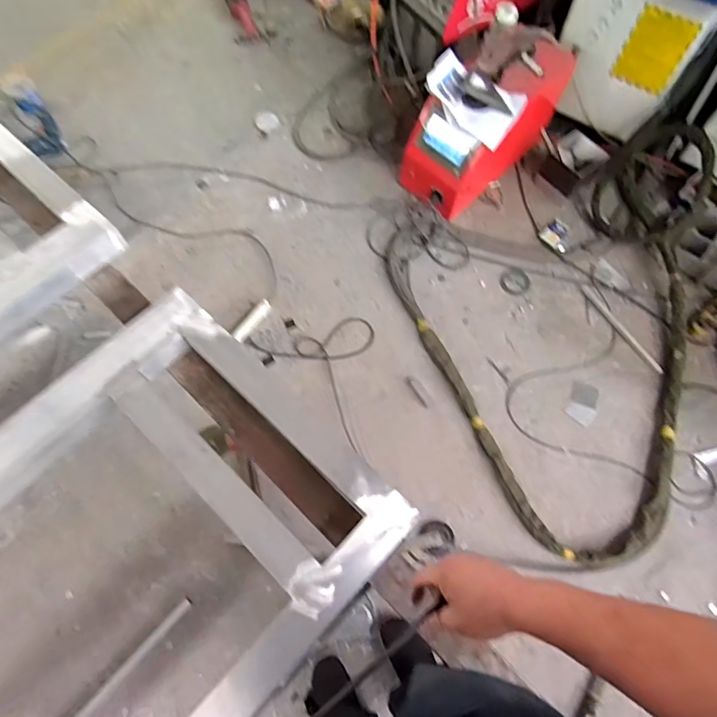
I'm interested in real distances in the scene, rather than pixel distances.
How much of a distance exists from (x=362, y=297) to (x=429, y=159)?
54.7 cm

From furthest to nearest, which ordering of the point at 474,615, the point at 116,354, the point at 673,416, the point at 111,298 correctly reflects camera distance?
the point at 673,416, the point at 111,298, the point at 116,354, the point at 474,615

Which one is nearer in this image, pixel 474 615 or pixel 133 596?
pixel 474 615

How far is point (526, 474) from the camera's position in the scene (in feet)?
4.727

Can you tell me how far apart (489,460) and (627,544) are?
44.2 centimetres

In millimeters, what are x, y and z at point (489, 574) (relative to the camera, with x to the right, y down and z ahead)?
(130, 214, 472)

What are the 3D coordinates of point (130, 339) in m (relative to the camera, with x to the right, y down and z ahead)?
(-0.501, -0.041, 1.047)

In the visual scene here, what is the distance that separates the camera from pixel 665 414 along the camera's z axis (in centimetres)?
155.6

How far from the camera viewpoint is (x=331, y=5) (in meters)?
2.320

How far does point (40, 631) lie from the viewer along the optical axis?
1.252 m

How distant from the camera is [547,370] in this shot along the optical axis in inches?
62.75

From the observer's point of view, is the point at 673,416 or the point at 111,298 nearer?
the point at 111,298

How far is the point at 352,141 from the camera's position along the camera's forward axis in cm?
202.4

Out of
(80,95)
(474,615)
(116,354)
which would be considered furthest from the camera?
(80,95)

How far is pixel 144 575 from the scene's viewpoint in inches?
51.37

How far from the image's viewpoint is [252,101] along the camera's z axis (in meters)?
2.133

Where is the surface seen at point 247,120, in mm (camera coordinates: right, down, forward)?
(-484, -1038, 2072)

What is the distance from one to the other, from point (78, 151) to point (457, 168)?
61.95 inches

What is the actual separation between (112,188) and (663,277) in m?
2.161

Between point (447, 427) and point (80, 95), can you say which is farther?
point (80, 95)

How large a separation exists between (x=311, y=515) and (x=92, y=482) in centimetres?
80.3

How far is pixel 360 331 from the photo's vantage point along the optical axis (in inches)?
63.44

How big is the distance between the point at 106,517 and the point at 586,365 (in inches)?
62.12
